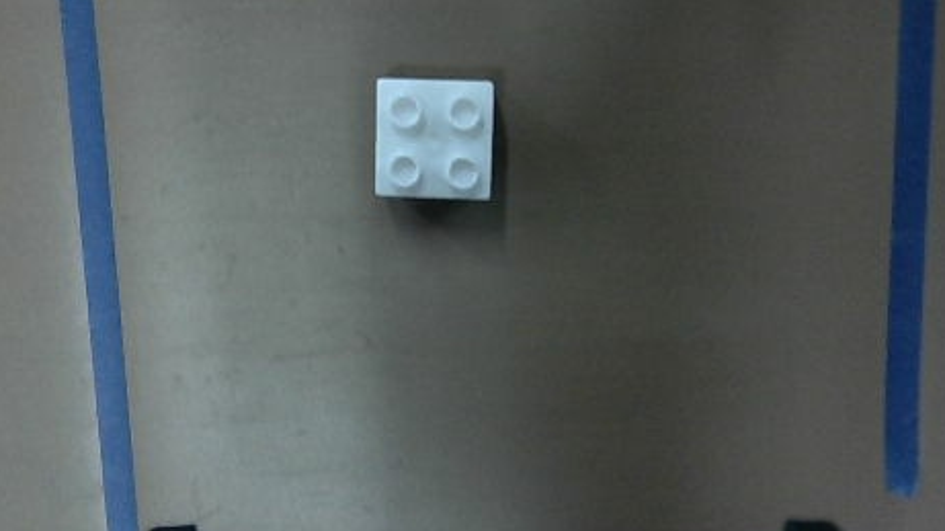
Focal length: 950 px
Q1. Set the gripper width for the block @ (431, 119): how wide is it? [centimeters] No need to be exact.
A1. 3 centimeters

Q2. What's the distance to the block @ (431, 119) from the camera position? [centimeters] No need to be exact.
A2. 28 centimeters

